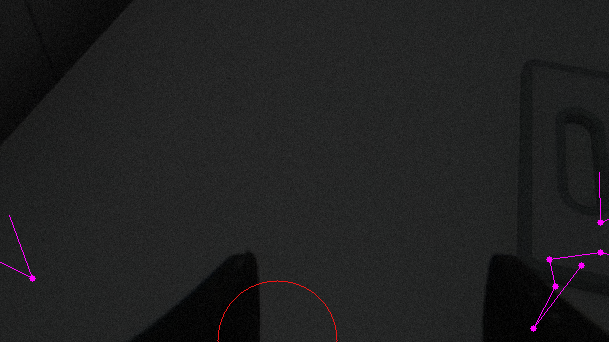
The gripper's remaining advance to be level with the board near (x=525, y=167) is 31 cm.
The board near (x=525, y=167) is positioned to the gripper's right.
